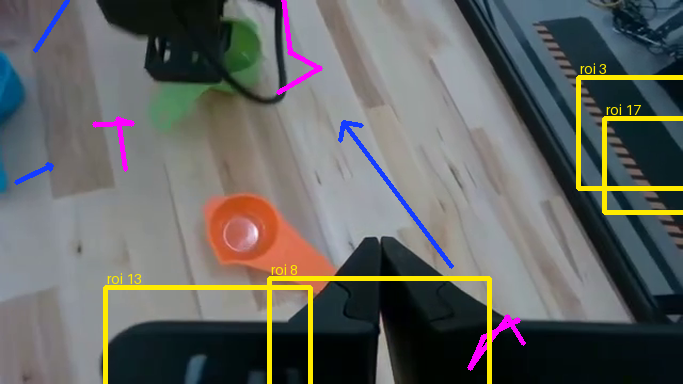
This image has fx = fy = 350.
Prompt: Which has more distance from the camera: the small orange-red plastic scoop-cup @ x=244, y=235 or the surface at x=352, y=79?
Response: The surface at x=352, y=79

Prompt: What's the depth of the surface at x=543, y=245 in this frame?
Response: 0.406 m

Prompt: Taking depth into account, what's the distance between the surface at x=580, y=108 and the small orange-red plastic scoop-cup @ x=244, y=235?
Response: 2.165 m

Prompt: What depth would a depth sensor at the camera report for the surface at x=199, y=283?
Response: 0.295 m

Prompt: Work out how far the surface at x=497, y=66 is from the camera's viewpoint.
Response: 0.492 m

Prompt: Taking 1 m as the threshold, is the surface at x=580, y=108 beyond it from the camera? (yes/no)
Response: Yes

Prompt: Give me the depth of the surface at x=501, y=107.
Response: 0.471 m

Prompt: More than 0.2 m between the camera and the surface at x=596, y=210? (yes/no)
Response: Yes

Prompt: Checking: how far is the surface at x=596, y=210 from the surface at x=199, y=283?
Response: 0.465 m

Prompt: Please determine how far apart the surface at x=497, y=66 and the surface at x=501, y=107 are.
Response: 0.067 m

